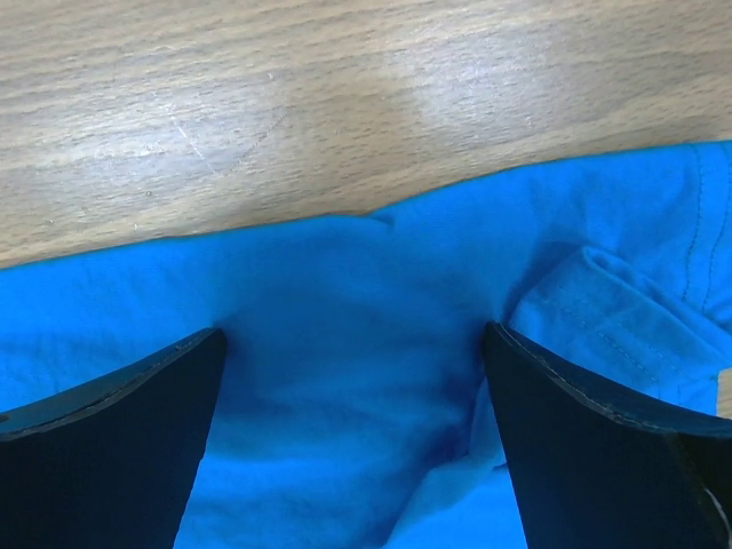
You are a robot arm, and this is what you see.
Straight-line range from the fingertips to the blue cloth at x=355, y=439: 0.039 m.
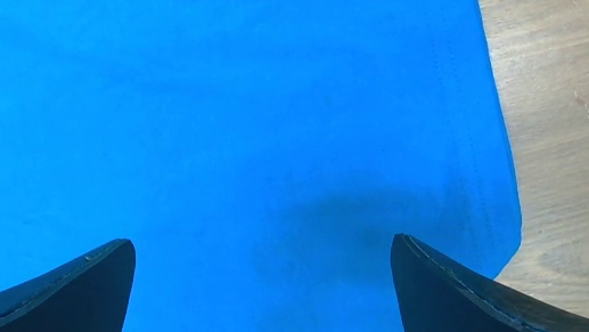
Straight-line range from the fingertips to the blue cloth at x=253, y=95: 0.093 m.
